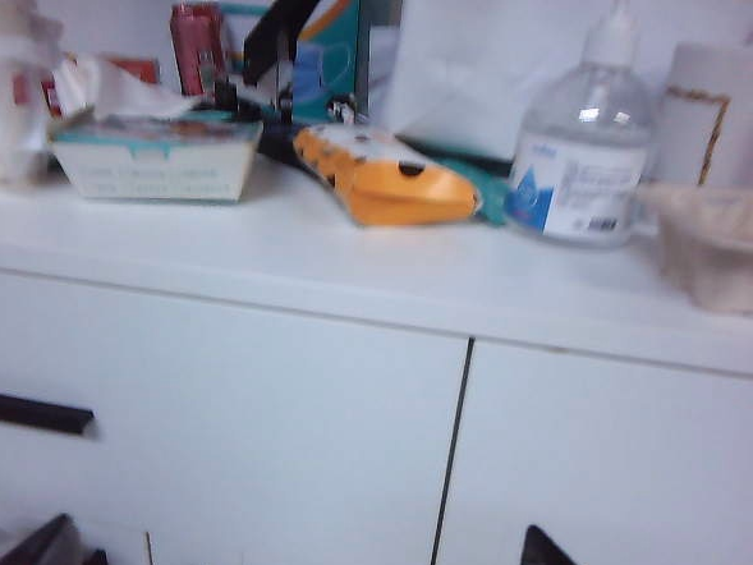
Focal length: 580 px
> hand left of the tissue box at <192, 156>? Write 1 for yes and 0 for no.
0
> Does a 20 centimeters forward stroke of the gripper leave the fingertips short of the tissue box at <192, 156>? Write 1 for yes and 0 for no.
1
